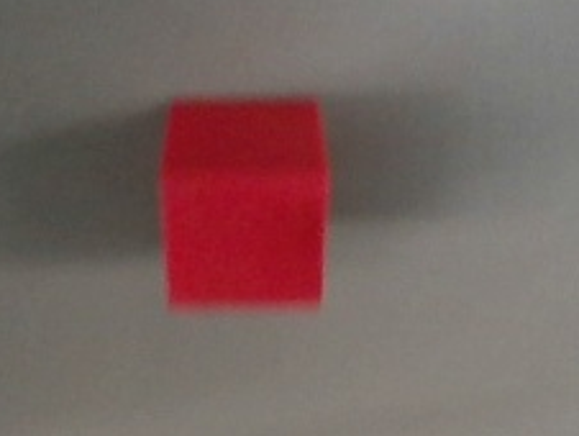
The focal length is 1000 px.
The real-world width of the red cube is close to 3.5cm.
